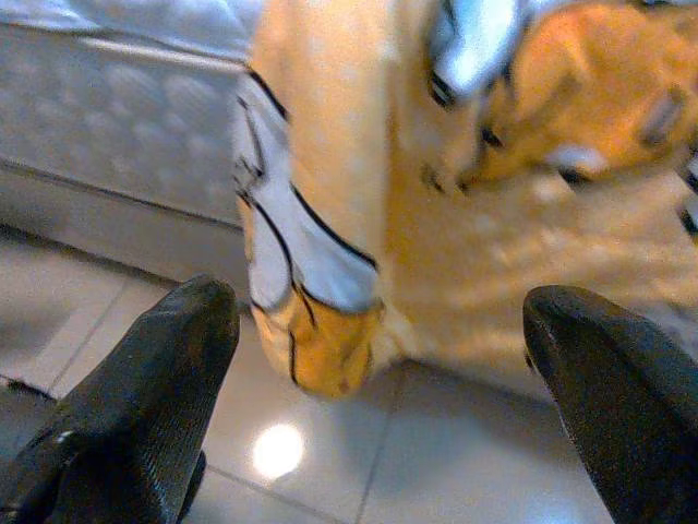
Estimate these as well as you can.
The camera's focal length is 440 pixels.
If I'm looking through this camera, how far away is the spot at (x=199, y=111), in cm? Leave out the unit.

41.3

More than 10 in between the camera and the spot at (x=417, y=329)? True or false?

true

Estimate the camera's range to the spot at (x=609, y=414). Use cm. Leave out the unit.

7.3

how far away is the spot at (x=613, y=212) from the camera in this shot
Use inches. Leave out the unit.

12.5

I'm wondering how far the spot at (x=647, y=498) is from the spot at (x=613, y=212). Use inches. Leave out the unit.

11.8

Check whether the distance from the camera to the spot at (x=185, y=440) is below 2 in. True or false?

false

